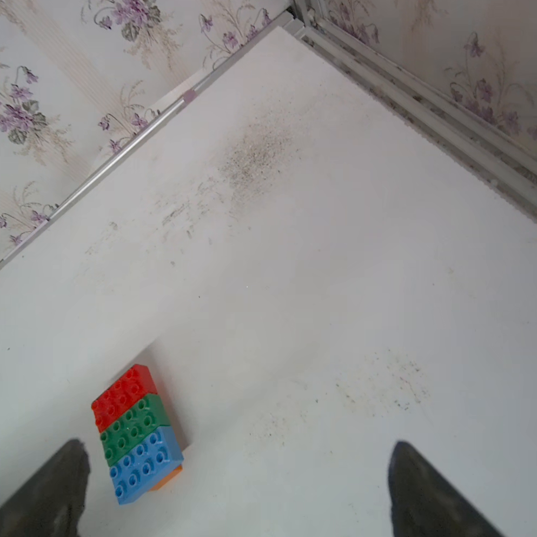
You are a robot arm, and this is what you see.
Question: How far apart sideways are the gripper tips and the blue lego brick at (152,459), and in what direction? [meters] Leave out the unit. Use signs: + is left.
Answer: +0.069

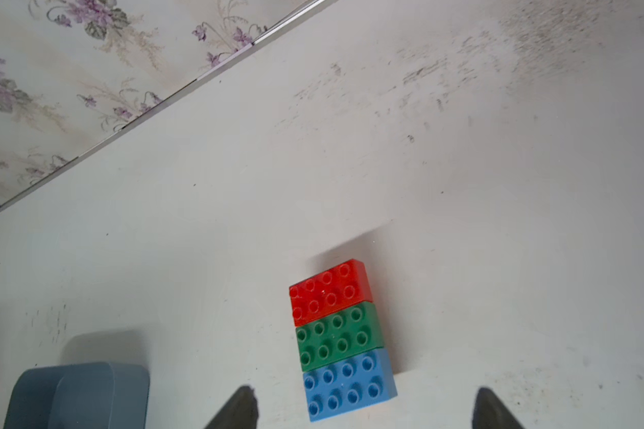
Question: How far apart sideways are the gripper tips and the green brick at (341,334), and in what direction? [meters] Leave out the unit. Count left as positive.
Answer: +0.012

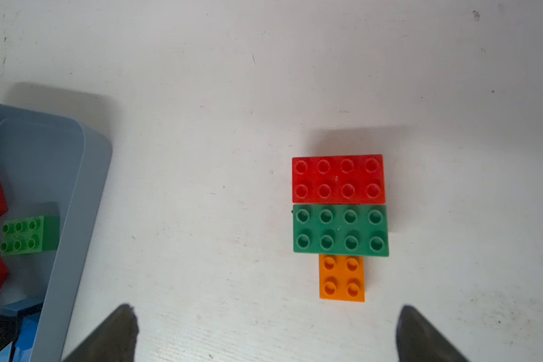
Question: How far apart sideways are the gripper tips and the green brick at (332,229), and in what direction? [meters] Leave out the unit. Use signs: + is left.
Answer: -0.050

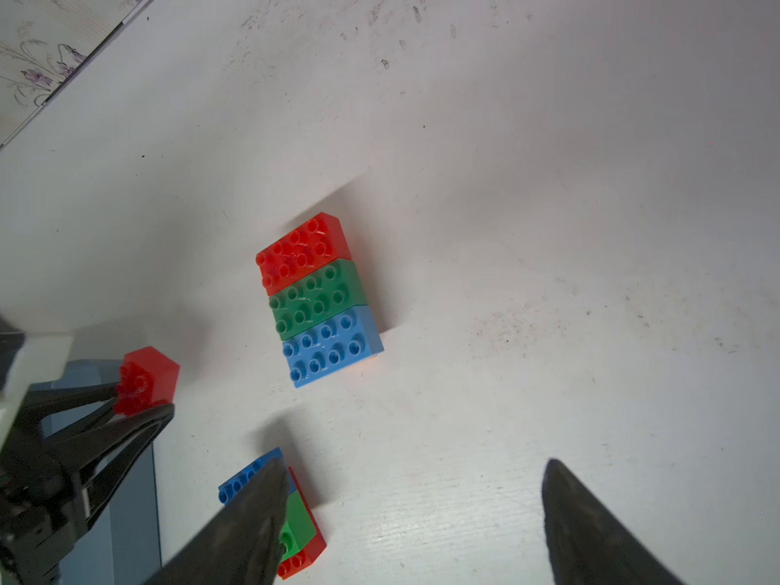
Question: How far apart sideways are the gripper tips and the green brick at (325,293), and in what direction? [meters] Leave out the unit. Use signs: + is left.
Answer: +0.056

